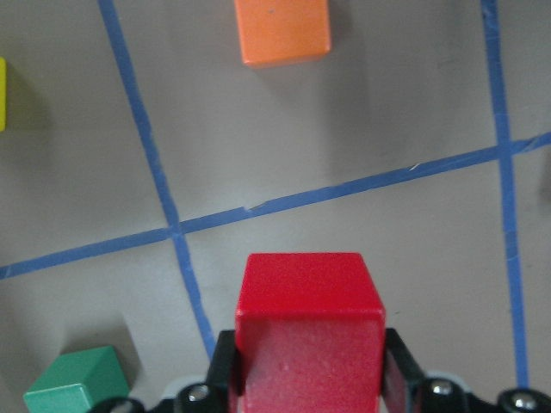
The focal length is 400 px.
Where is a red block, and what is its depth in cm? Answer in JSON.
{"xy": [311, 311], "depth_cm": 13.1}
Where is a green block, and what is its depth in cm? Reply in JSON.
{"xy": [81, 379], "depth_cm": 28.8}
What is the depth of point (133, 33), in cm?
26.6
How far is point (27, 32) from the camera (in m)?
0.267
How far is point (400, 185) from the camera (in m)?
0.292
